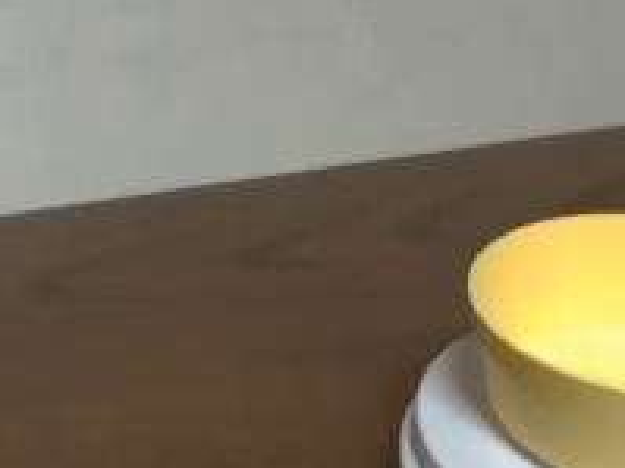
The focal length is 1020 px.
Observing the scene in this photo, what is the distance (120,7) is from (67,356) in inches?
8.59

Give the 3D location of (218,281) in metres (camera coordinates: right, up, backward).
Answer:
(-0.049, -0.025, -0.518)

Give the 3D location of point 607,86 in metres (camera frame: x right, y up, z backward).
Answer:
(0.192, 0.095, -0.702)

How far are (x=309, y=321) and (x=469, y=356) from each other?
118 millimetres

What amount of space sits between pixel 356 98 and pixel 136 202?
0.151 metres

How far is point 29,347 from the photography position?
1.515 ft

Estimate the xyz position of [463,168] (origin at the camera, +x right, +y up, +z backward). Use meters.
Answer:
(0.092, 0.039, -0.651)

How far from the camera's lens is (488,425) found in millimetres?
341

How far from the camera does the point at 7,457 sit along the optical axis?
38.8 centimetres

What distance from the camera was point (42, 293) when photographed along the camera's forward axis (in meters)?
0.509

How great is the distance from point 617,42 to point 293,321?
1.102ft

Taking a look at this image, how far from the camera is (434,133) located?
673mm

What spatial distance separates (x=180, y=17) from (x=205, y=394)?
0.252 m

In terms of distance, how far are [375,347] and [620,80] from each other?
33.6 cm

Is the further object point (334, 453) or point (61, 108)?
point (61, 108)

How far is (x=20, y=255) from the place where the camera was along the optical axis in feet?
1.795

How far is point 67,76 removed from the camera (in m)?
0.581

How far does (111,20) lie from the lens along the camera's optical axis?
1.892 feet

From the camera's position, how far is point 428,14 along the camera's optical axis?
0.640 metres
